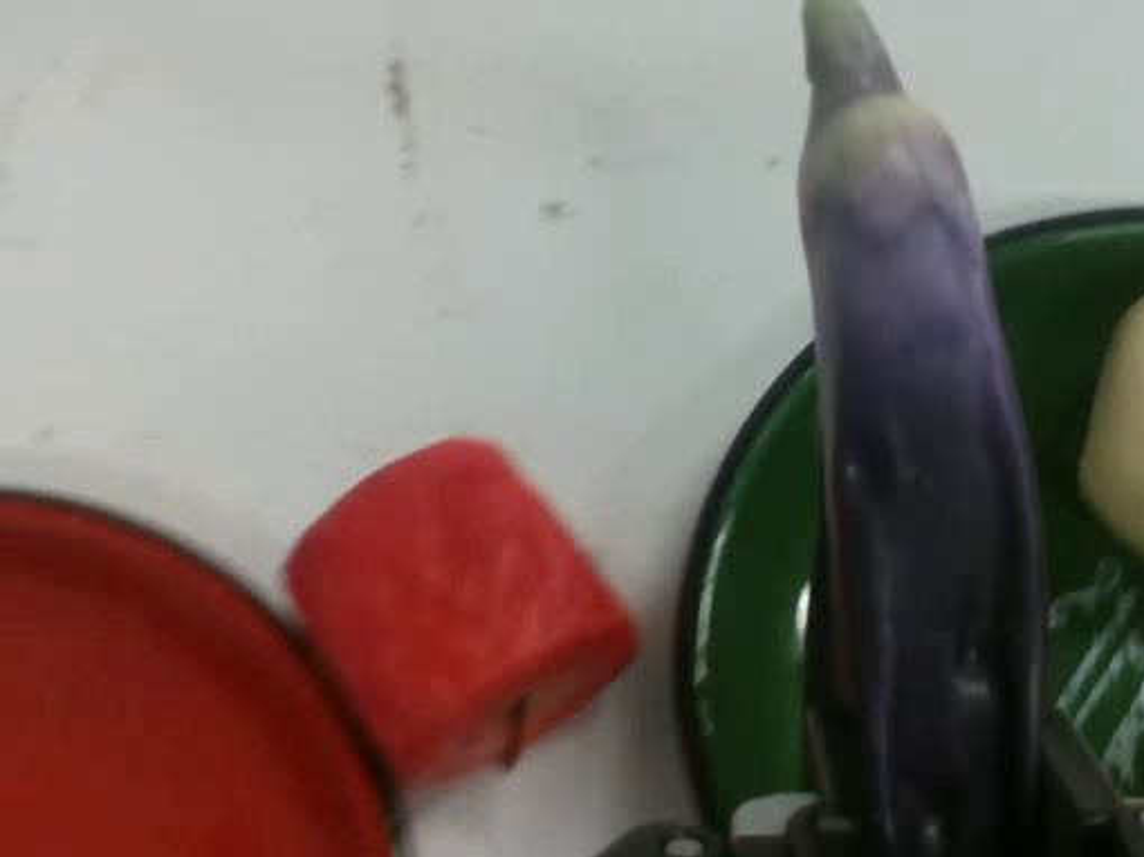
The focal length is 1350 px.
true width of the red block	6 cm
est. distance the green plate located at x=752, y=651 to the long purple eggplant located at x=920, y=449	16 cm
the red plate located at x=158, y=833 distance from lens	33 cm
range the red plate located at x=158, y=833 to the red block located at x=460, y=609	11 cm
